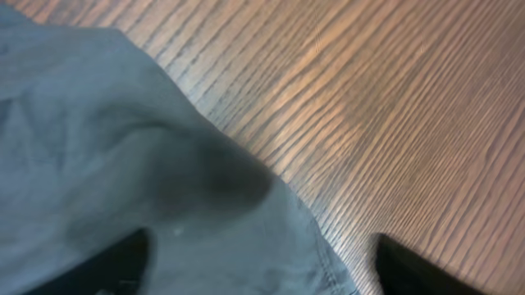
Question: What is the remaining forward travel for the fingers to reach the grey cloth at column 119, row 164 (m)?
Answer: Around 0.065 m to go.

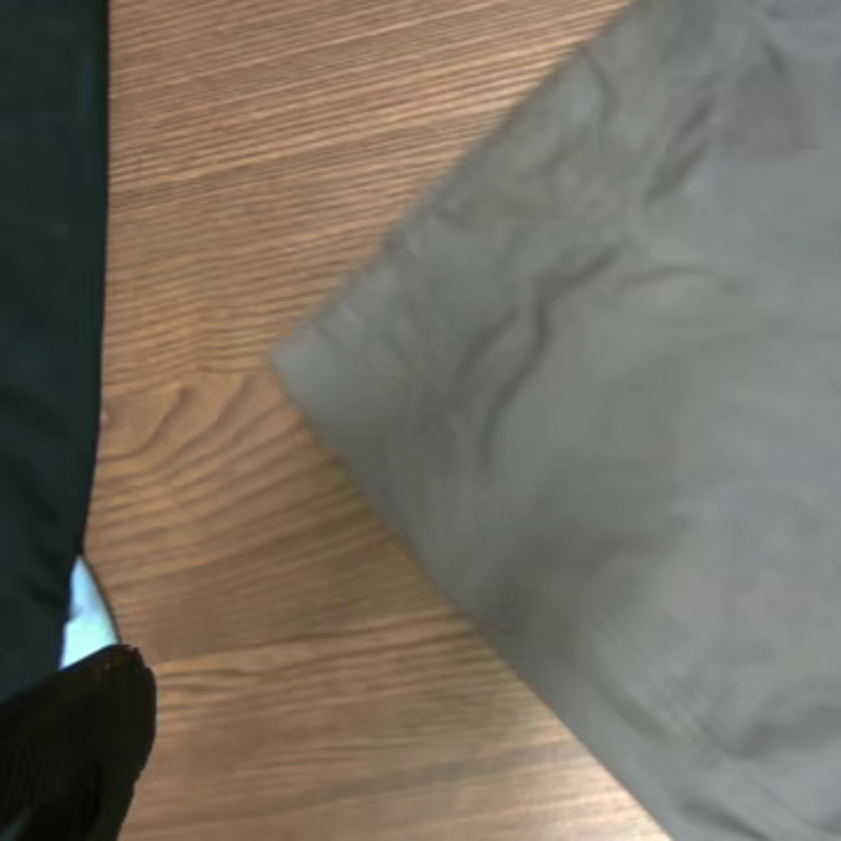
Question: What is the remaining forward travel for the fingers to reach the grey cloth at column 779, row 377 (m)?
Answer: Around 0.242 m to go.

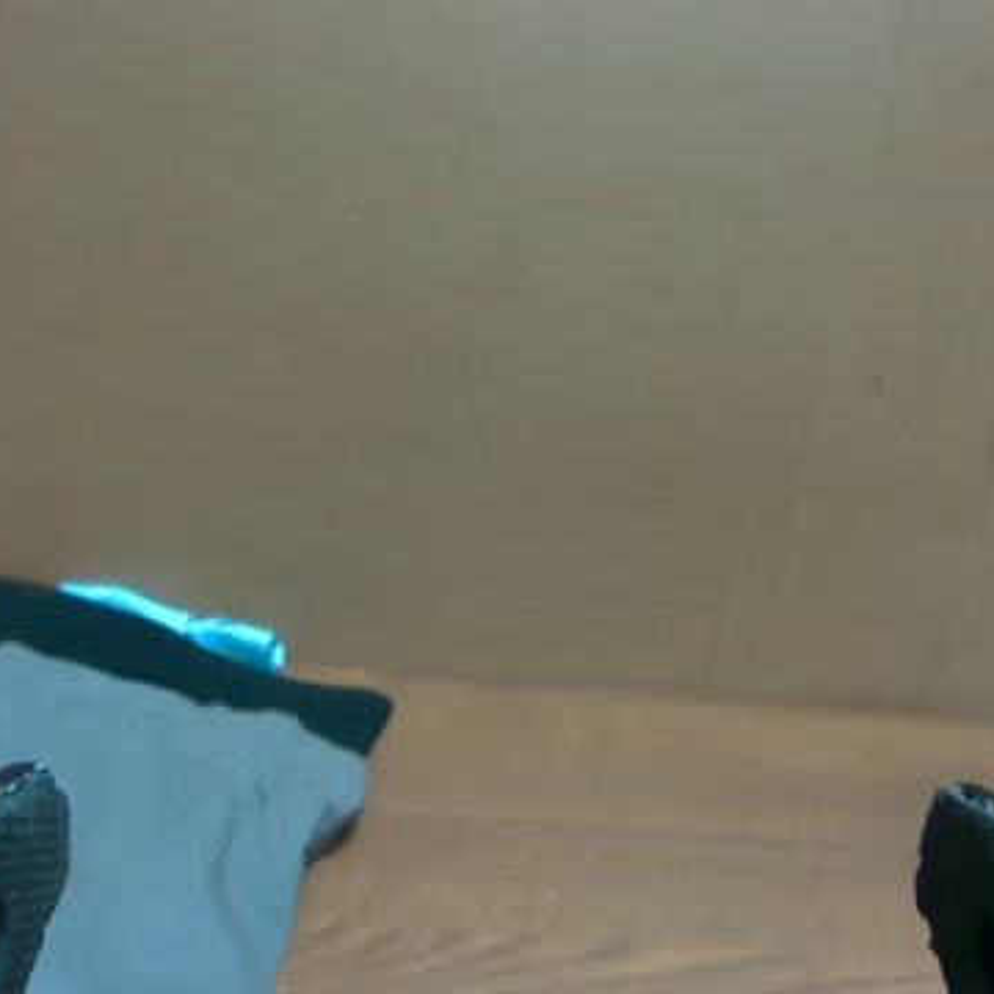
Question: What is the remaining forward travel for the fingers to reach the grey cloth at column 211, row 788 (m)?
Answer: Around 0.280 m to go.

